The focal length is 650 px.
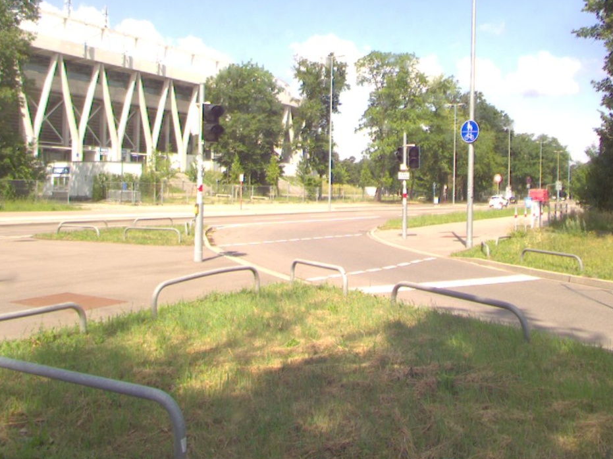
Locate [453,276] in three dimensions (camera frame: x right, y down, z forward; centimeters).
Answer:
(277, 84, 1212)

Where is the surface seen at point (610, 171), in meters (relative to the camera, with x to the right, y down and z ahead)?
(14.94, -2.74, 31.04)

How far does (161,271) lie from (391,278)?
13.3ft

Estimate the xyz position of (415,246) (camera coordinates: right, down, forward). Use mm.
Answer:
(3188, 482, 18832)

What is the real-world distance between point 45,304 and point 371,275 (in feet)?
18.2

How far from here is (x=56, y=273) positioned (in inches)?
438

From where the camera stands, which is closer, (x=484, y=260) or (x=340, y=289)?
(x=340, y=289)

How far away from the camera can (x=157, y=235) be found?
19076 mm

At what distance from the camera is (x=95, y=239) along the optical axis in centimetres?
1880

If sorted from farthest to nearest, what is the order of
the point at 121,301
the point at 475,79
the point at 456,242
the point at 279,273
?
the point at 456,242, the point at 475,79, the point at 279,273, the point at 121,301

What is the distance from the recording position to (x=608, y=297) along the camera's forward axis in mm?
9934

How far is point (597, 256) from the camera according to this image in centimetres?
1493

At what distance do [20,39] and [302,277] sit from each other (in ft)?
137

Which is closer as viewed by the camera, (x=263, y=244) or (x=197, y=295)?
(x=197, y=295)

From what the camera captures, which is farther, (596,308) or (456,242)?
(456,242)

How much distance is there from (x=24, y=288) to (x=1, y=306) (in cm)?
133

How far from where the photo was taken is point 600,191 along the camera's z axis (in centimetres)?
3373

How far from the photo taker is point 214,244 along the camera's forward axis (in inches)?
720

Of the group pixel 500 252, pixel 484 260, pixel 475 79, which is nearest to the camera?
pixel 484 260

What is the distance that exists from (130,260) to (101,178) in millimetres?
55601

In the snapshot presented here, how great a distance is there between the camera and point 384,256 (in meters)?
15.6

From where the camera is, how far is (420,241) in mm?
20714

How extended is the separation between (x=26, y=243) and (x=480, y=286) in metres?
12.2
